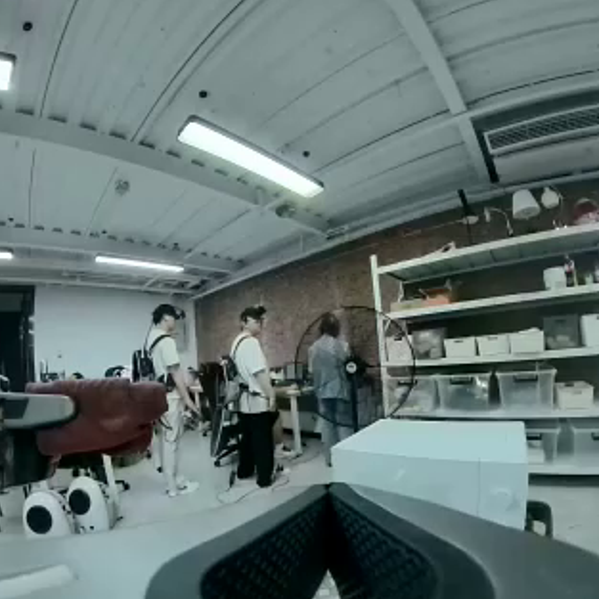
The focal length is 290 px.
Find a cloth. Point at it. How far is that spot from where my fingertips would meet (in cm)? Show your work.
Where the fingertips would meet: pixel (316, 478), depth ≈ 10.7 cm
Cloth: pixel (245, 351), depth ≈ 247.2 cm
Forward = object depth - fingertip depth = 247.2 - 10.7 = 236.5 cm
Right of the fingertips ≈ -76.7 cm
Down from the fingertips ≈ 1.9 cm
Straight-line distance = sqrt(forward^2 + right^2 + down^2) = sqrt(236.5^2 + (-76.7)^2 + 1.9^2) = 248.6 cm
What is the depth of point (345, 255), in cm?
356.1
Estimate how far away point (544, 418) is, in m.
1.759
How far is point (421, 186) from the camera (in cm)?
293.6
